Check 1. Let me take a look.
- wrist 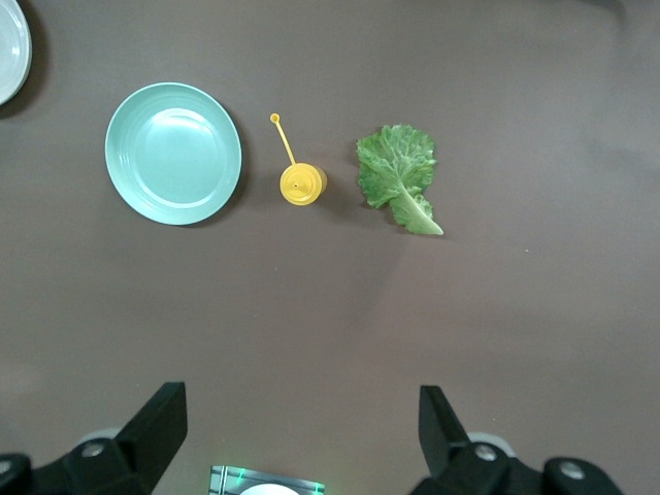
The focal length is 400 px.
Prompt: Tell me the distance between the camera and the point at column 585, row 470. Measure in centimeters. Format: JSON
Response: {"answer_cm": 9.3}

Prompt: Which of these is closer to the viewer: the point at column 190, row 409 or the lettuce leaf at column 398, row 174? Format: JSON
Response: {"answer": "lettuce leaf at column 398, row 174"}

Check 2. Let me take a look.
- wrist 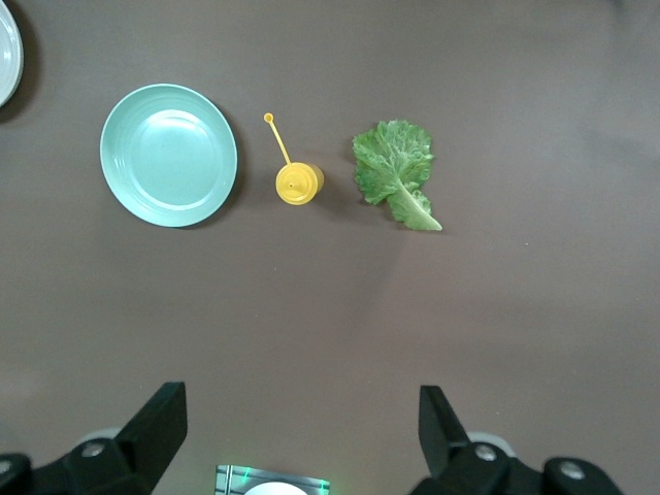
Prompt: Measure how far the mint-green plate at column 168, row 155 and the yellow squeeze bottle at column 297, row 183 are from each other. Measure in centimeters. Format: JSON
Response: {"answer_cm": 25.5}

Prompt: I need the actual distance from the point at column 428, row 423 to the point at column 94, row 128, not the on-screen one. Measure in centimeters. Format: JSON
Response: {"answer_cm": 63.9}

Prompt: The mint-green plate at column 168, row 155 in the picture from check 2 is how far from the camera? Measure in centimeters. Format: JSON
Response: {"answer_cm": 58.0}

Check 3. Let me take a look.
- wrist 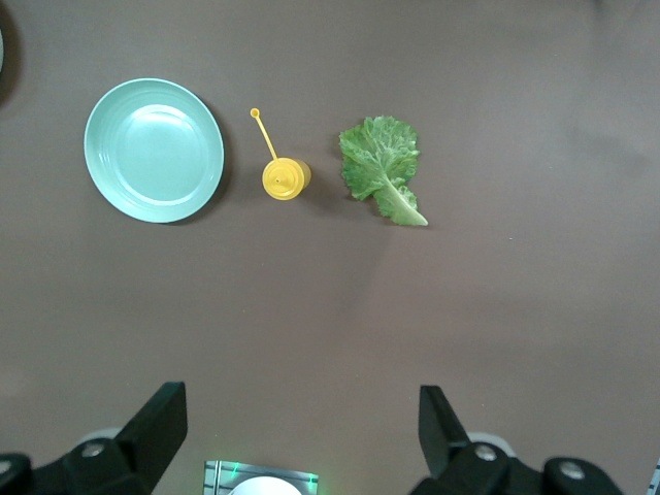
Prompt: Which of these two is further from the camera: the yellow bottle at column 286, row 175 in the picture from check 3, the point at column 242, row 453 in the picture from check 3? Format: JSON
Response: {"answer": "point at column 242, row 453 in the picture from check 3"}

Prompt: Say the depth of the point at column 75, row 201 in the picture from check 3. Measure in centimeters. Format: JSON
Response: {"answer_cm": 60.0}

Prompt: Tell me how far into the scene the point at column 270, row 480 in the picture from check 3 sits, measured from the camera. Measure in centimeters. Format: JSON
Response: {"answer_cm": 67.7}

